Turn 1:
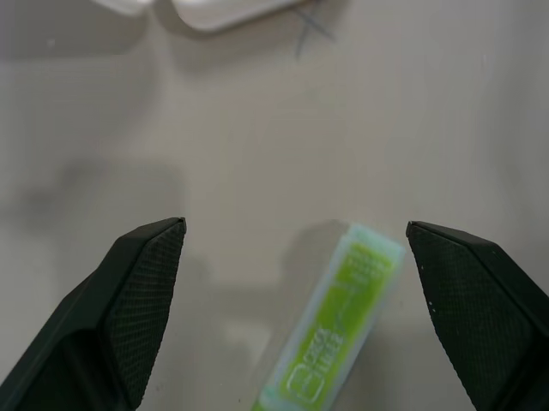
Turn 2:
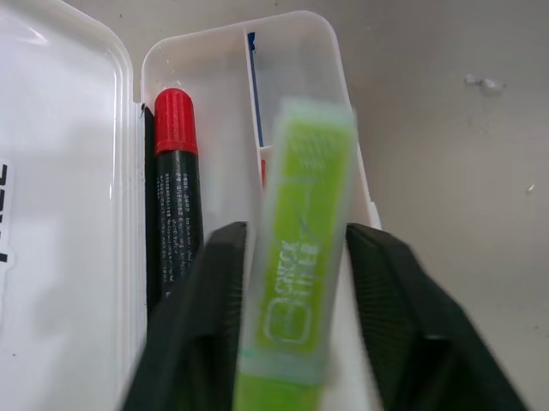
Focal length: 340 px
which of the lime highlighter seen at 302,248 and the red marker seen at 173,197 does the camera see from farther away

red marker

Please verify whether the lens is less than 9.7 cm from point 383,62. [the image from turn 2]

no

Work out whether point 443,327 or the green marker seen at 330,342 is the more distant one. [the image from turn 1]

green marker seen at 330,342

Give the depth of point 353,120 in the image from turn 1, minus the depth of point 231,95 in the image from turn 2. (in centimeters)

-2.7

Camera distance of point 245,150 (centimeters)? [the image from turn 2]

15.0

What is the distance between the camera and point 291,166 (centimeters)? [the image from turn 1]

13.5

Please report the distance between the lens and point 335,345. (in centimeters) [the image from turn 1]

11.7

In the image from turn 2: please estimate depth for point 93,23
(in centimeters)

13.6

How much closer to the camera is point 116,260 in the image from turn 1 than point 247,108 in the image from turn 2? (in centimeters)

8.7

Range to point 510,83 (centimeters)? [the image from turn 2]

14.0

